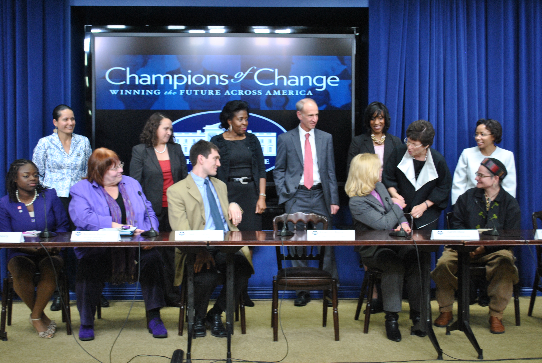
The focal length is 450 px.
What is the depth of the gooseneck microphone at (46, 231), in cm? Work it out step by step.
Edges: (42, 193), (54, 236)
Real size across the line of sight ≈ 25.6 cm
Size in pixels = √((54 - 42)² + (236 - 193)²) = 45 px
Distance from the camera = focal length · real size / size in pixels = 450 · 25.6 / 45 = 256.0 cm
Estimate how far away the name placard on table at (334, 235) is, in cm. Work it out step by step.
Edges: (307, 235), (355, 235)
Real size across the line of sight ≈ 26.6 cm
Size in pixels = 355 - 307 = 48 px
Distance from the camera = focal length · real size / size in pixels = 450 · 26.6 / 48 = 249.4 cm
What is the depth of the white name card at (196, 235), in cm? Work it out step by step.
Edges: (174, 235), (224, 235)
Real size across the line of sight ≈ 27.4 cm
Size in pixels = 224 - 174 = 50 px
Distance from the camera = focal length · real size / size in pixels = 450 · 27.4 / 50 = 246.6 cm
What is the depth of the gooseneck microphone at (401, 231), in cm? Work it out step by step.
Edges: (385, 197), (405, 237)
Real size across the line of sight ≈ 25.7 cm
Size in pixels = √((405 - 385)² + (237 - 197)²) = 45 px
Distance from the camera = focal length · real size / size in pixels = 450 · 25.7 / 45 = 257.0 cm
